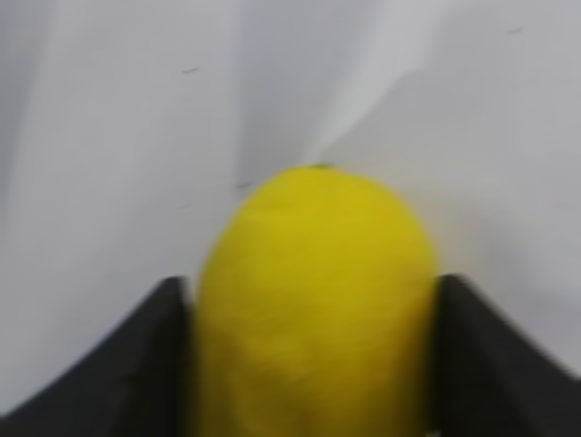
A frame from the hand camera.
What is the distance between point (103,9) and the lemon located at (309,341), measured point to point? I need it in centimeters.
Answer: 11.3 cm
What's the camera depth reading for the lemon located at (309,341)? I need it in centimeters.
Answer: 9.8 cm
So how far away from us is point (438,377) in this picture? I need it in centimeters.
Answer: 11.0 cm
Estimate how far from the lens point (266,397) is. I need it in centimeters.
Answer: 9.9 cm
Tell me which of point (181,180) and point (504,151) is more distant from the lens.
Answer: point (181,180)
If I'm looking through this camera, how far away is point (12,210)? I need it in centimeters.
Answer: 18.4 cm
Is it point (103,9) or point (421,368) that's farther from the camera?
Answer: point (103,9)
